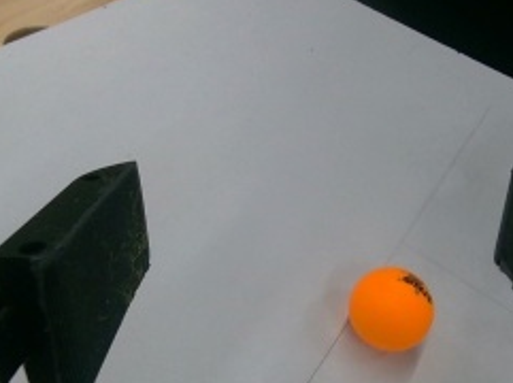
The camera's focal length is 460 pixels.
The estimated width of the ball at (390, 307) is 39 millimeters.
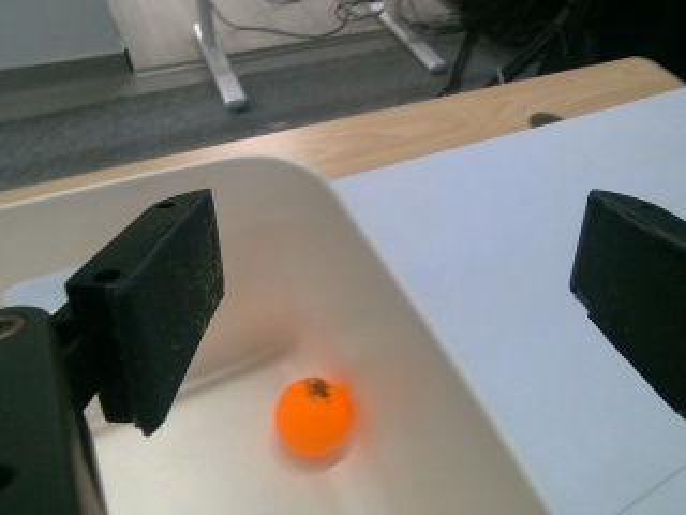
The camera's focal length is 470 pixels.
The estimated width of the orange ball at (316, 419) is 42 millimeters.
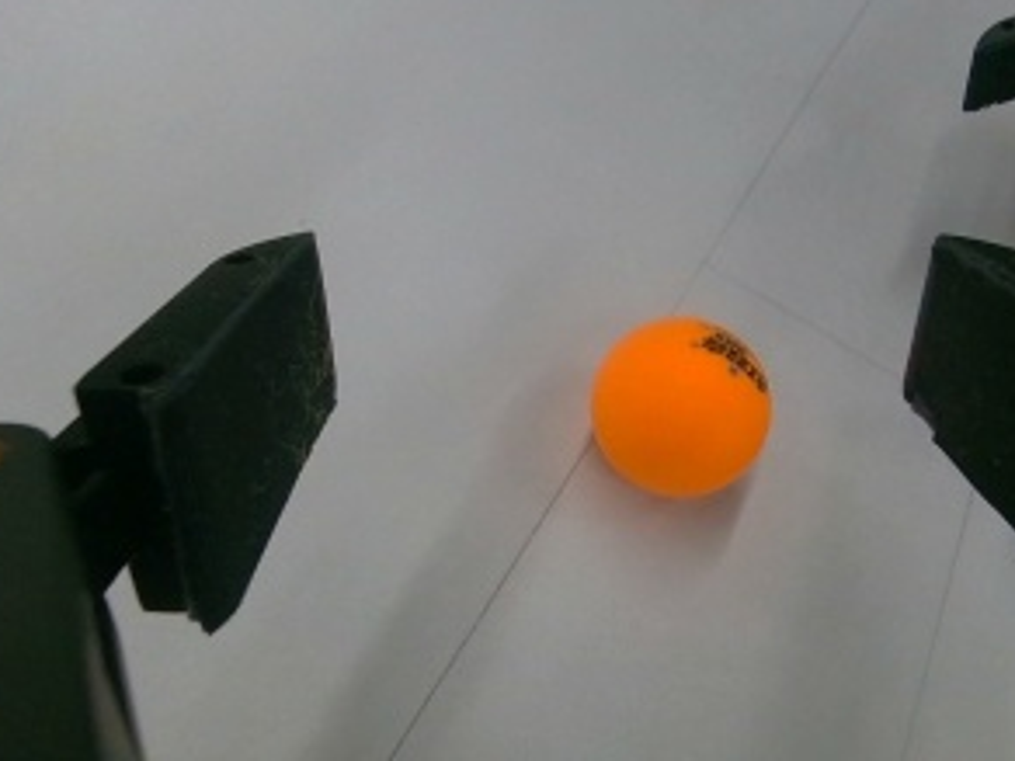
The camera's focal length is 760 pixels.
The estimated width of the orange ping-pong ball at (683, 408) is 37 millimeters.
